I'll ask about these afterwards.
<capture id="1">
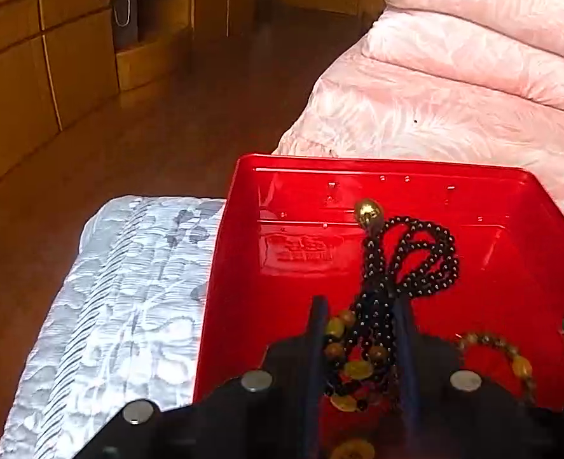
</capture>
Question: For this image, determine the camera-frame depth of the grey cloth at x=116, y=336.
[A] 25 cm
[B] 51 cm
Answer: A

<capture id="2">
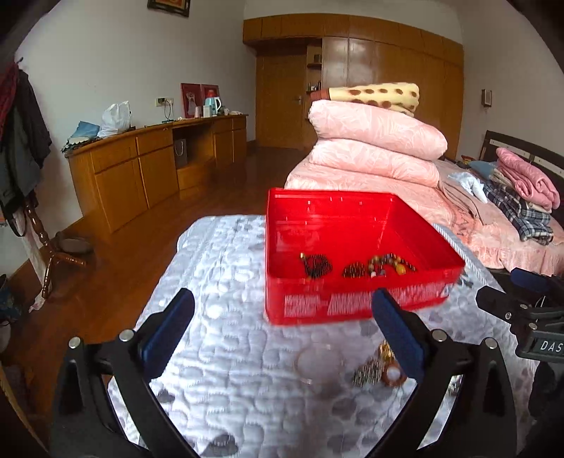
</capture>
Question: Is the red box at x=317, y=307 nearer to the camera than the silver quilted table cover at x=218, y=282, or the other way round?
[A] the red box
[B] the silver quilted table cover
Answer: A

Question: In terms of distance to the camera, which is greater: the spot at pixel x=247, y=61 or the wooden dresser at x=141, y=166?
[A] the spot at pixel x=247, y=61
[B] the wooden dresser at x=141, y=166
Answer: A

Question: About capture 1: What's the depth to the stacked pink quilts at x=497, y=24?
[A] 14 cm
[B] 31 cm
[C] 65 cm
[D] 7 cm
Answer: C

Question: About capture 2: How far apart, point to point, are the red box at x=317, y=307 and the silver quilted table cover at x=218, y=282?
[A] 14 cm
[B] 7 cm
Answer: A

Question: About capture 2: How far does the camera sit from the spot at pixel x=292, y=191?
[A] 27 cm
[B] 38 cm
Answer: B

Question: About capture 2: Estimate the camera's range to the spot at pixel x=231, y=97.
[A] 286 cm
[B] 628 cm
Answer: A

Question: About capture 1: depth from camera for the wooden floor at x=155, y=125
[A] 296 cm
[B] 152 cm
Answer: B

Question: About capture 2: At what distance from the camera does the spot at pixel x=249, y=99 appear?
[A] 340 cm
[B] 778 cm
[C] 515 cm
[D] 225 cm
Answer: A

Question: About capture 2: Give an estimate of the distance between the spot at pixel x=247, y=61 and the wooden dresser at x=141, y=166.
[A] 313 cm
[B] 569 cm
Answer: A

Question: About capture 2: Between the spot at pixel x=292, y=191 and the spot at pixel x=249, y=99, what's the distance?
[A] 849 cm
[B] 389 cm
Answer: B

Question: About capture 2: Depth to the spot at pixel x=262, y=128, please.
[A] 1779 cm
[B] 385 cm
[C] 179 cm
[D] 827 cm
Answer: B

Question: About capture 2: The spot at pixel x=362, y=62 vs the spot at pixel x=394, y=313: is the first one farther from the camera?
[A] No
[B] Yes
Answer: B

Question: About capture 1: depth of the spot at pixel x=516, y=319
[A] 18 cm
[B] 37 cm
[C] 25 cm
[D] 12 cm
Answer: C

